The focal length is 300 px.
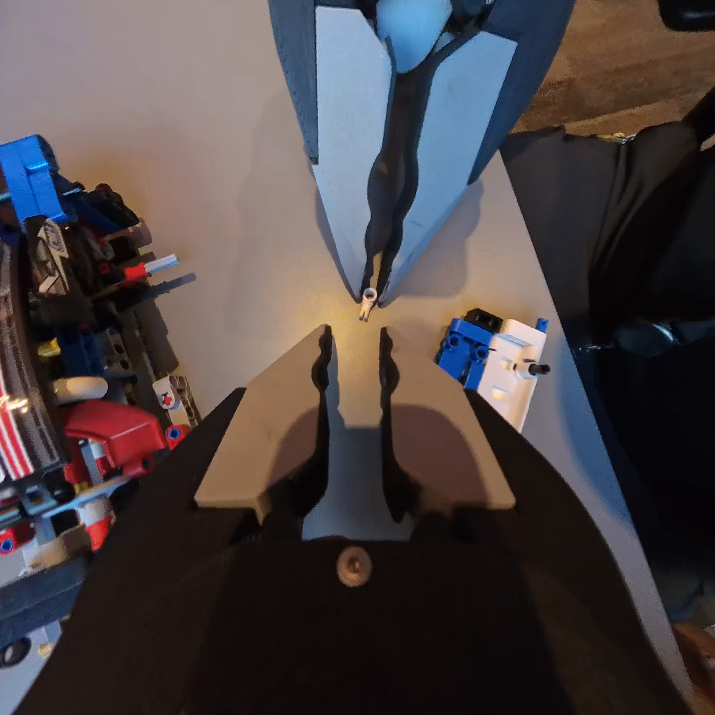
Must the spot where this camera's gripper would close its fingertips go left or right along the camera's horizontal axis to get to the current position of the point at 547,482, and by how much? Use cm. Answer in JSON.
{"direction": "right", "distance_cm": 4.3}

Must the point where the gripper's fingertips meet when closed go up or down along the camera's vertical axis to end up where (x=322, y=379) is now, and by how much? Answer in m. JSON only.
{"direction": "down", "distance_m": 0.023}

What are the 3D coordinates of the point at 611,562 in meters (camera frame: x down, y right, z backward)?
(0.037, 0.046, -0.054)

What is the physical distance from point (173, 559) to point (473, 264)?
177 millimetres

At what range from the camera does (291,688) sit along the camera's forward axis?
38mm

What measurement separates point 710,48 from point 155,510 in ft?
5.89

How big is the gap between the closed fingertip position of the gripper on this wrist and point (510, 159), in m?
0.25

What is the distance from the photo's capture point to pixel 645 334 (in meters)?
0.21

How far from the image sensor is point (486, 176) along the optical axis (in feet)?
0.58

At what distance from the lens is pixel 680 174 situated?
0.776 feet

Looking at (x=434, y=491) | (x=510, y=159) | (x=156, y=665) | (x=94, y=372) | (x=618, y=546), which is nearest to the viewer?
(x=156, y=665)

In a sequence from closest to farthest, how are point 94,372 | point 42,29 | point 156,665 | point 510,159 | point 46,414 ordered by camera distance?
1. point 156,665
2. point 46,414
3. point 94,372
4. point 42,29
5. point 510,159

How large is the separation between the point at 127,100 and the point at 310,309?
0.16m

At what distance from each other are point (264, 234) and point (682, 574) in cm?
40.9

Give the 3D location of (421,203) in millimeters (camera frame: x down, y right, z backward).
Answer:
(-63, 26, -123)

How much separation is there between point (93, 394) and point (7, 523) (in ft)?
0.13

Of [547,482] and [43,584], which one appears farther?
[43,584]

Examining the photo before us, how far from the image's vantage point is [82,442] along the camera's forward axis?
144 mm

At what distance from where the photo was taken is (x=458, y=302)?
16.8 centimetres

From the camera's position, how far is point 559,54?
95.1 cm

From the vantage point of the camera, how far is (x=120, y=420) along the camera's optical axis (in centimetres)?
12.4

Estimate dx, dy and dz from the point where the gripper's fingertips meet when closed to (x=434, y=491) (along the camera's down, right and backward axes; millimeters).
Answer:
(44, 17, 87)

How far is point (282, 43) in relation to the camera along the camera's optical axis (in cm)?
9.3

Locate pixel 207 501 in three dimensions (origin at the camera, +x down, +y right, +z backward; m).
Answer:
(0.030, -0.032, -0.063)

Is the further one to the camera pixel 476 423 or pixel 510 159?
pixel 510 159

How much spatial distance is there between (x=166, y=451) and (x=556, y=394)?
203 mm

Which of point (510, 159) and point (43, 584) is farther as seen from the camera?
point (510, 159)
